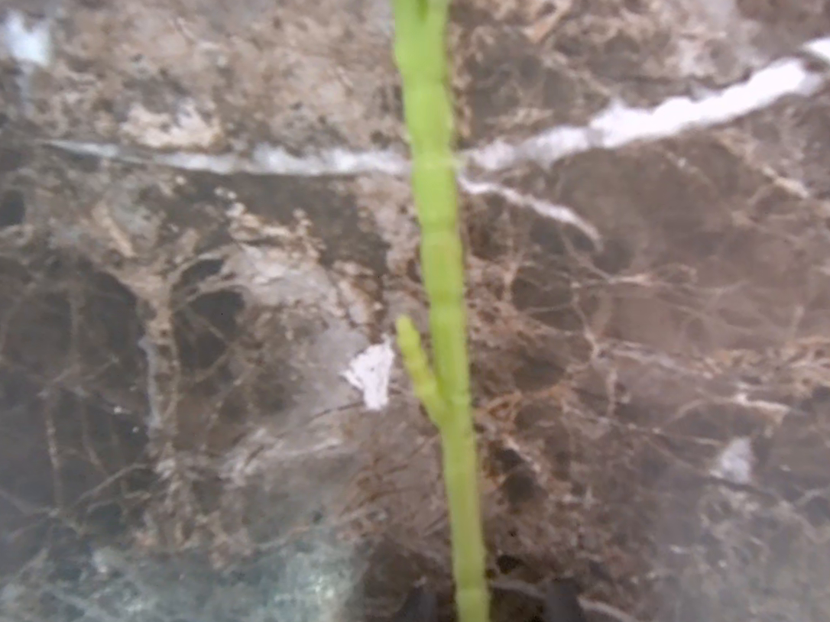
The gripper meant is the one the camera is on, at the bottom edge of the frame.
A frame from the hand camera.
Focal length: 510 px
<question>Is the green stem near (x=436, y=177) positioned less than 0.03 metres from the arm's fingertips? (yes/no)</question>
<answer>No</answer>
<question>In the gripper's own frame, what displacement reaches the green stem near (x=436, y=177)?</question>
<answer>0.010 metres to the left, 0.069 metres up and 0.027 metres forward</answer>
